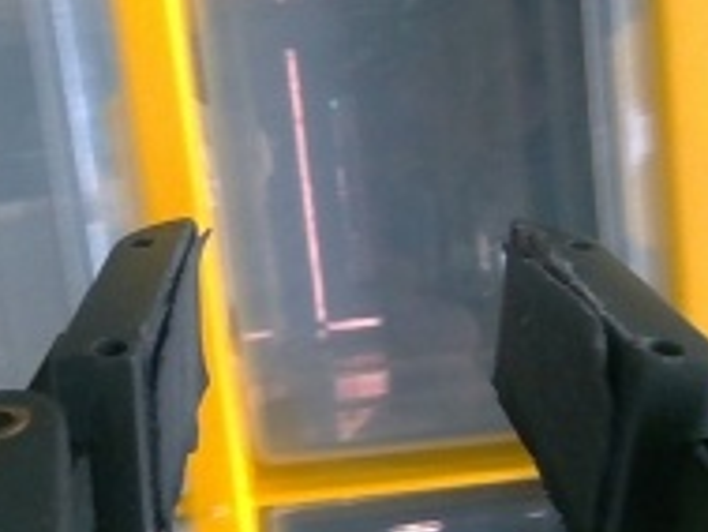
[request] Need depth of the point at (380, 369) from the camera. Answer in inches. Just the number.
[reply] 6.4
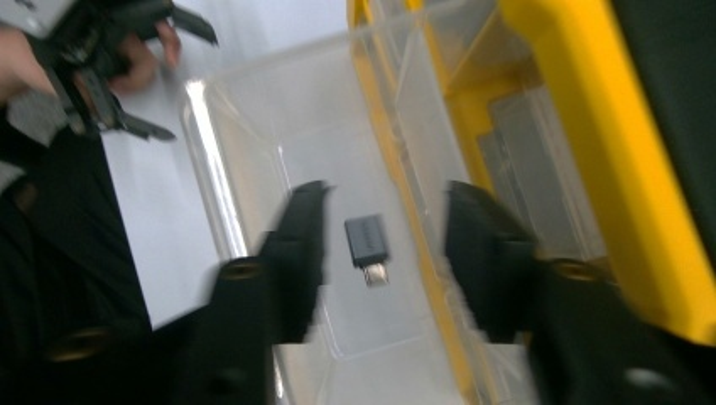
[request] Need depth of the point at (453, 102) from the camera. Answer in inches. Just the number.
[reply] 7.6
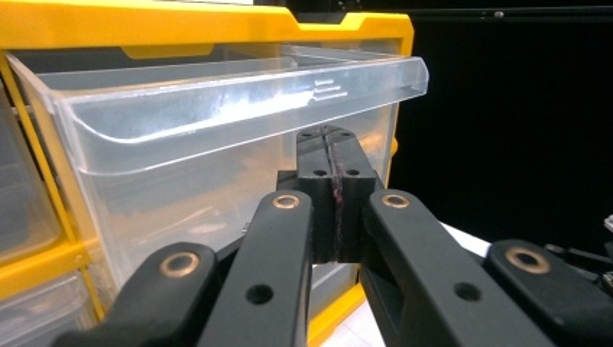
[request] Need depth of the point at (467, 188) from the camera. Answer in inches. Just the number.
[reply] 39.7
